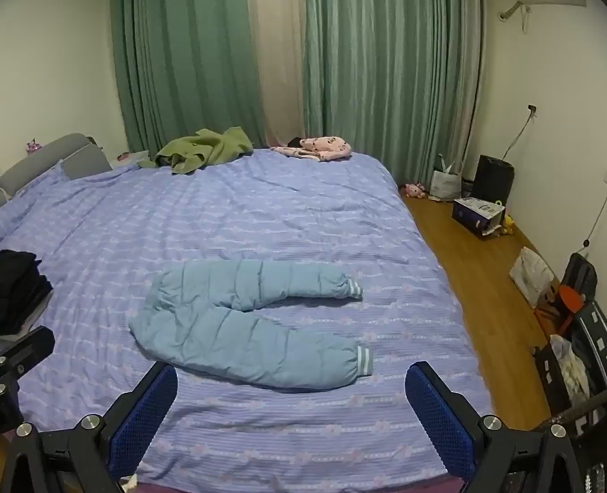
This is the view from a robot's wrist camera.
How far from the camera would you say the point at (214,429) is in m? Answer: 0.37 metres
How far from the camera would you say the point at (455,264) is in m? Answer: 1.58 metres
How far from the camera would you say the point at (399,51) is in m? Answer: 1.73 metres
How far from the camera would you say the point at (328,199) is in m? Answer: 1.03 metres
